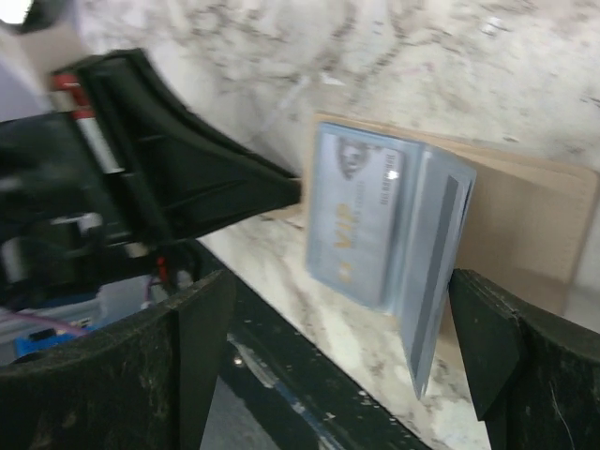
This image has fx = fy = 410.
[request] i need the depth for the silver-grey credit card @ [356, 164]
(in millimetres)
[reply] roughly 211 millimetres
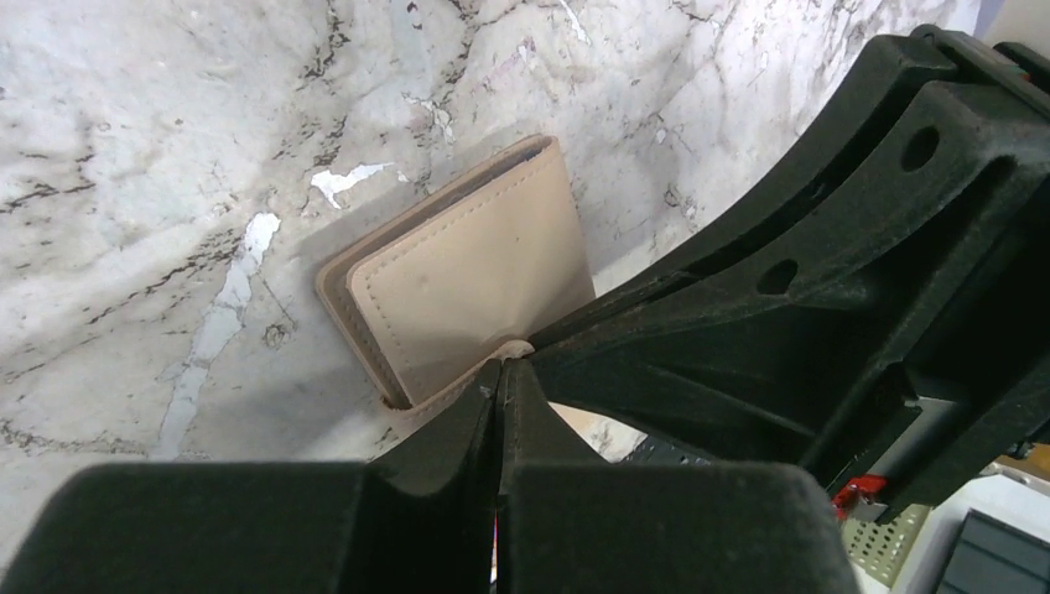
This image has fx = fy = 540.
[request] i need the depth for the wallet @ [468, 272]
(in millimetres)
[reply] roughly 141 millimetres
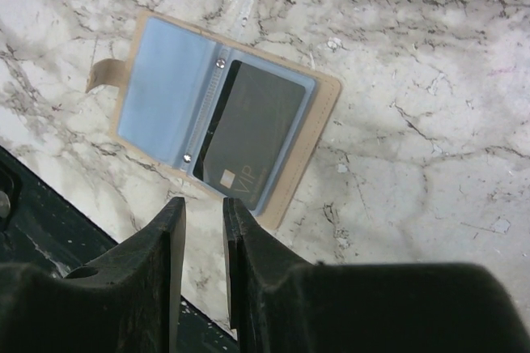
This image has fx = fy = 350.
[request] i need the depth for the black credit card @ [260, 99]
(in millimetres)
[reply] roughly 220 millimetres
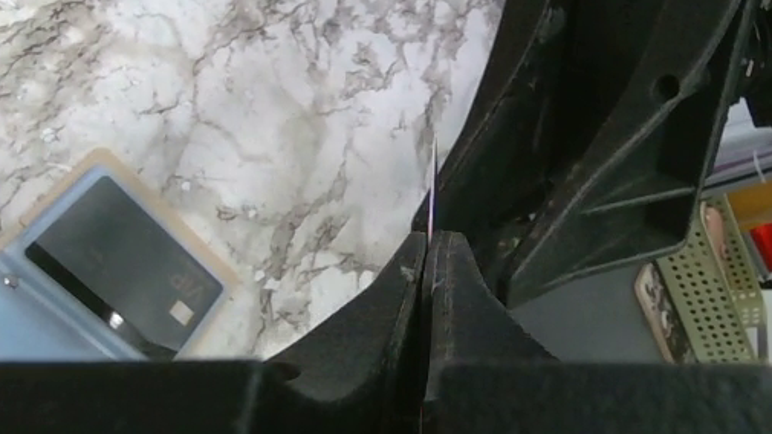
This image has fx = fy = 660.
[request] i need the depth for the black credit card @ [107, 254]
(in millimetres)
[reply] roughly 312 millimetres
